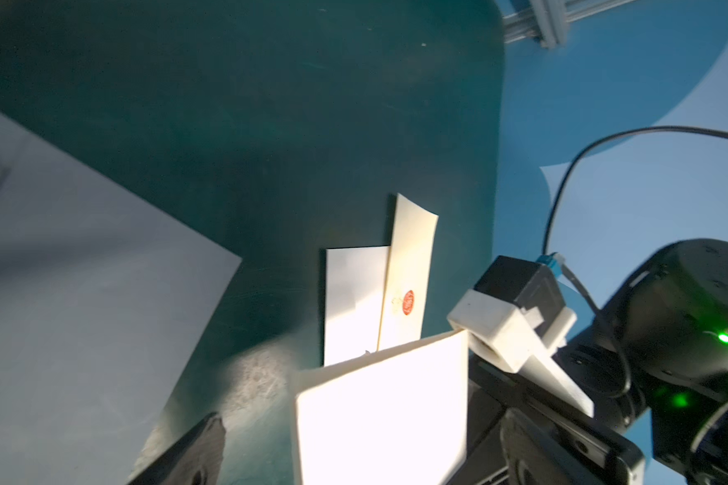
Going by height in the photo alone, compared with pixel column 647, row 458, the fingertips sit higher.
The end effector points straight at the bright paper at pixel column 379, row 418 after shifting 0.3 inches to the right and 0.8 inches down.
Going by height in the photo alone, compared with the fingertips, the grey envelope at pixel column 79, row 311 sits higher.
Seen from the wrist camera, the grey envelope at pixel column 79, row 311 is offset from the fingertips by 4.8 inches to the left.
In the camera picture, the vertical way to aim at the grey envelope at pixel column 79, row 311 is up.
